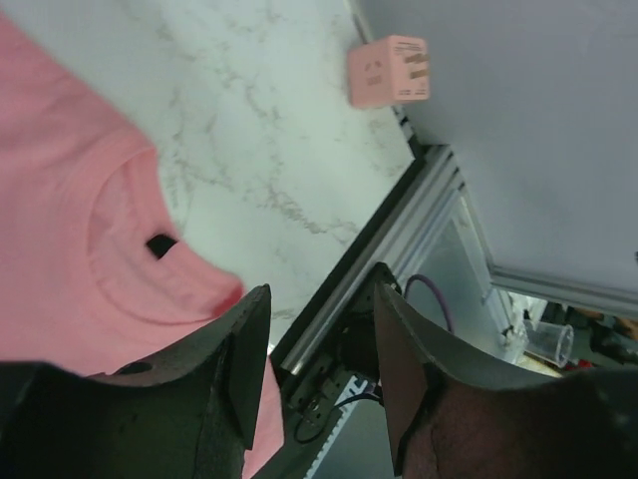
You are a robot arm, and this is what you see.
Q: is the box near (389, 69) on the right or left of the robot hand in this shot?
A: right
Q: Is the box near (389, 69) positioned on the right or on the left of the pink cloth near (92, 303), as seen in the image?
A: right
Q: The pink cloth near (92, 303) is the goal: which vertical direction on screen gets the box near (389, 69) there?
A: down
